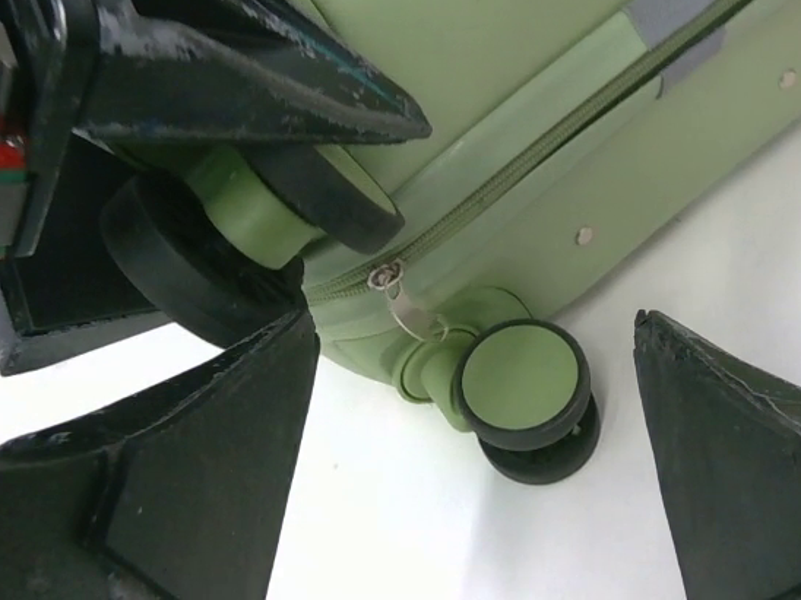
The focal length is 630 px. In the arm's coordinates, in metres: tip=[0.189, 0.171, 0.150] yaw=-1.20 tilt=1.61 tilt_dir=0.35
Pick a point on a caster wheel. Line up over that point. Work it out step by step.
Caster wheel: at (217, 294)
Spot straight below the gripper: (629, 518)
Offset right in the image ≈ -0.045 m
Offset up in the image ≈ -0.003 m
Image right, in the arm's axes = (cos(yaw), sin(yaw)) = (cos(-1.20), sin(-1.20)) = (0.362, -0.932)
Image up, in the arm's axes = (-sin(yaw), cos(yaw)) = (0.932, 0.362)
Move = offset right · image right + offset up · image up = -0.045 · (0.362, -0.932) + (-0.003) · (0.932, 0.362) = (-0.019, 0.041) m
Goal = tip + move = (0.189, 0.171) + (-0.019, 0.041) = (0.170, 0.212) m
Distance to move = √((-0.019)² + 0.041²) = 0.045 m
Lined up to begin with (within 0.02 m)? 0.045 ≥ 0.02, so no
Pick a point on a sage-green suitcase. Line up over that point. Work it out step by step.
Sage-green suitcase: at (608, 37)
Spot straight below the gripper: (629, 518)
Offset right in the image ≈ 0.045 m (measured parallel to the ground, though from here the point appears left of the landing spot)
Offset up in the image ≈ 0.113 m
Image right, in the arm's axes = (cos(yaw), sin(yaw)) = (cos(-1.20), sin(-1.20)) = (0.362, -0.932)
Image up, in the arm's axes = (-sin(yaw), cos(yaw)) = (0.932, 0.362)
Move = offset right · image right + offset up · image up = 0.045 · (0.362, -0.932) + 0.113 · (0.932, 0.362) = (0.122, -0.001) m
Goal = tip + move = (0.189, 0.171) + (0.122, -0.001) = (0.311, 0.170) m
Distance to move = √(0.122² + (-0.001)²) = 0.122 m
Lined up to begin with (within 0.02 m)? 0.122 ≥ 0.02, so no
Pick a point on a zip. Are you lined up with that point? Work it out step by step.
Zip: at (351, 285)
Spot straight below the gripper: (629, 518)
Offset right in the image ≈ -0.058 m
Offset up in the image ≈ 0.048 m
Image right, in the arm's axes = (cos(yaw), sin(yaw)) = (cos(-1.20), sin(-1.20)) = (0.362, -0.932)
Image up, in the arm's axes = (-sin(yaw), cos(yaw)) = (0.932, 0.362)
Move = offset right · image right + offset up · image up = -0.058 · (0.362, -0.932) + 0.048 · (0.932, 0.362) = (0.024, 0.071) m
Goal = tip + move = (0.189, 0.171) + (0.024, 0.071) = (0.213, 0.242) m
Distance to move = √(0.024² + 0.071²) = 0.075 m
Lined up (within 0.02 m)? 0.075 ≥ 0.02, so no
